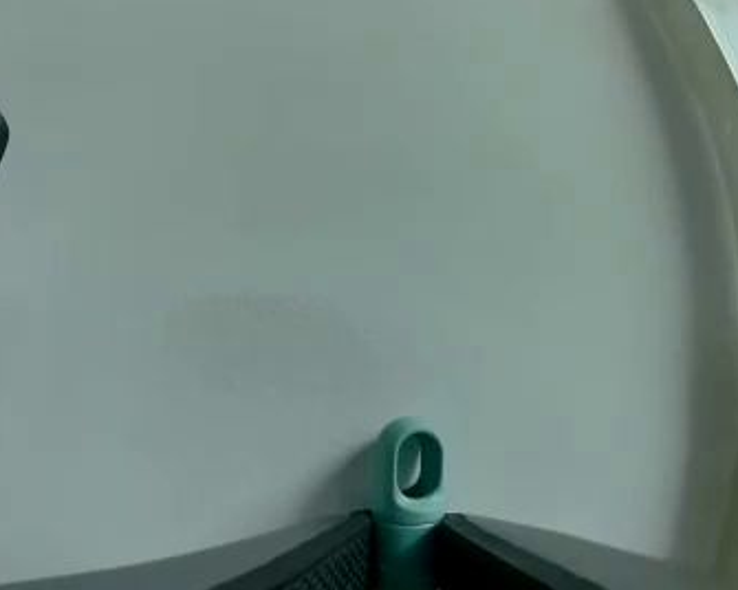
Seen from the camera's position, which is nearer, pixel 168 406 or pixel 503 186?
pixel 168 406

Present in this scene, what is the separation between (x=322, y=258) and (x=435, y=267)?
42 mm

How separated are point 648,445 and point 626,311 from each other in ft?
0.205

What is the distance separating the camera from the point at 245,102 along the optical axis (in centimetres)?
14.2

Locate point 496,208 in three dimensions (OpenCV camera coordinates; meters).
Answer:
(0.052, -0.037, 0.131)

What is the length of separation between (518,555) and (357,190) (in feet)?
0.434

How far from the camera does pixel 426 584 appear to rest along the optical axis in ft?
0.277

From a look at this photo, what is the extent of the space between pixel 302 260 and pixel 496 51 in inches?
5.92

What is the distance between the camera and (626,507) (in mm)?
103

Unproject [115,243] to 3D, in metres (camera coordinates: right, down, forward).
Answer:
(-0.108, -0.025, 0.128)

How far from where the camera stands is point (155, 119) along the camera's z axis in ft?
0.464

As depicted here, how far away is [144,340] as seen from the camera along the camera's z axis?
119 millimetres

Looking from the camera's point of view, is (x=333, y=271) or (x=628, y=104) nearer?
(x=333, y=271)

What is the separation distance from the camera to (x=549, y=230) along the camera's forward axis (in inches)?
5.11

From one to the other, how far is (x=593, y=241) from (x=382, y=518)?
141 mm

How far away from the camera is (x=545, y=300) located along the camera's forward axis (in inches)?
4.84

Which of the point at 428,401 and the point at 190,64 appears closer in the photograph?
the point at 428,401

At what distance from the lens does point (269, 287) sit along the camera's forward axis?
0.123m

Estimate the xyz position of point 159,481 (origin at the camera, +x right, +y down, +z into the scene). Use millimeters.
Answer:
(-83, 69, 107)

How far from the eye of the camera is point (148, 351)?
0.118 m

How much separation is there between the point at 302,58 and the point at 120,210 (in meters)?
0.108
